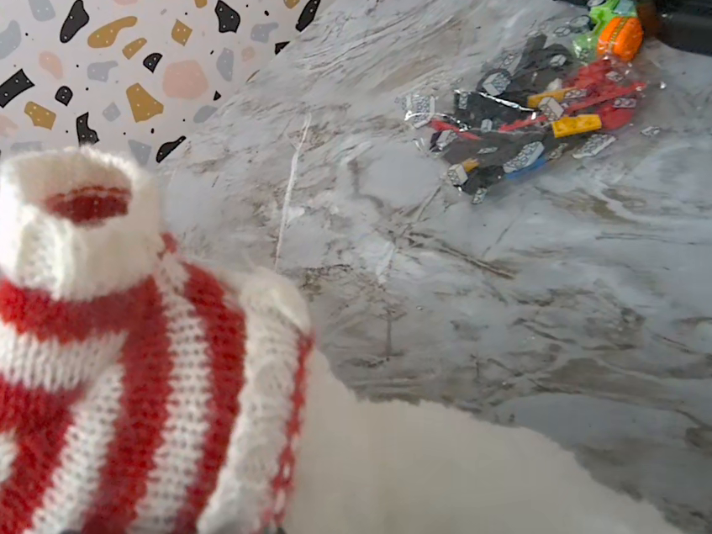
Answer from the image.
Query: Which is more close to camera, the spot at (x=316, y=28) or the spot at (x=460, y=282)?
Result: the spot at (x=460, y=282)
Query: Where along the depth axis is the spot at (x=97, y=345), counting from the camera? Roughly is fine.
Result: about 9 cm
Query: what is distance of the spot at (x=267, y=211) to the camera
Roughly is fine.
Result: about 52 cm
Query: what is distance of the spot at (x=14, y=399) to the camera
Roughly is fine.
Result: about 8 cm
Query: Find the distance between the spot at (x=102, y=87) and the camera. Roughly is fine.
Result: about 65 cm
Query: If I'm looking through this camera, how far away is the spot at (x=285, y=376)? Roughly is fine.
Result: about 10 cm
